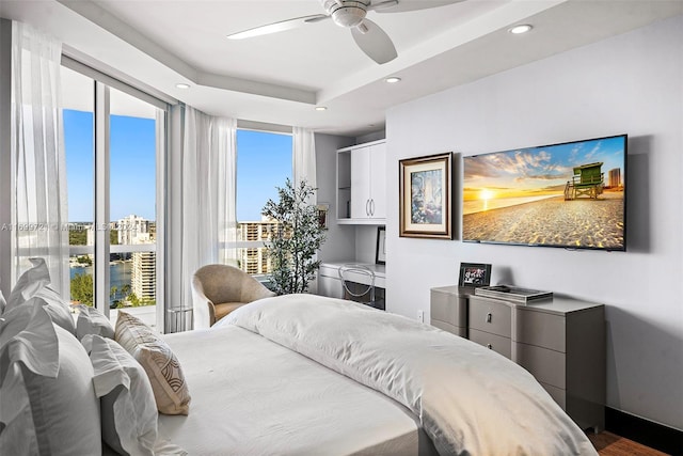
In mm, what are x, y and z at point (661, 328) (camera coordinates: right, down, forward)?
(1905, 598, 2551)

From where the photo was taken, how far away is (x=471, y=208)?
3.65 meters

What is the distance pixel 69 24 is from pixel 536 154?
10.5 ft

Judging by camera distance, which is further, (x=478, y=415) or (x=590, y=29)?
(x=590, y=29)

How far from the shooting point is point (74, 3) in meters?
2.48

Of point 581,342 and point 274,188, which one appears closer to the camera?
point 581,342

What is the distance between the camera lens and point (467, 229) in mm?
3678

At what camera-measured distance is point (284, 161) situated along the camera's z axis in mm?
5703

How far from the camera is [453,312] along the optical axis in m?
3.30

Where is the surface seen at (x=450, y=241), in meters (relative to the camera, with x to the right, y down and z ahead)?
(1.00, 0.13, 3.91)

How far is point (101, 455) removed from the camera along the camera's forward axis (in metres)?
1.16

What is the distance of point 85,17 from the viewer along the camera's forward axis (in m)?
2.57

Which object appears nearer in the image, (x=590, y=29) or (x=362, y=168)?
(x=590, y=29)

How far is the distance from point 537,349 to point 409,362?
146 centimetres

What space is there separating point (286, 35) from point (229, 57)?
2.16 ft

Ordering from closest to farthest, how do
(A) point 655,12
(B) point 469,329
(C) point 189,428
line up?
(C) point 189,428 < (A) point 655,12 < (B) point 469,329

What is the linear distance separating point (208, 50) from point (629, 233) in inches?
128

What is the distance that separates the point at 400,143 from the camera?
14.5 ft

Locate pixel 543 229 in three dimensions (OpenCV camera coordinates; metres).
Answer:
(1.45, 0.01, 3.08)

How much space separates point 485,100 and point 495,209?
93cm

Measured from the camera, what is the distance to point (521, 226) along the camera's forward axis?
3.23m

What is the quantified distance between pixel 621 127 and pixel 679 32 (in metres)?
0.58

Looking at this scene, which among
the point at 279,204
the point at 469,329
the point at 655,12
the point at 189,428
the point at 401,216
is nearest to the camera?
the point at 189,428
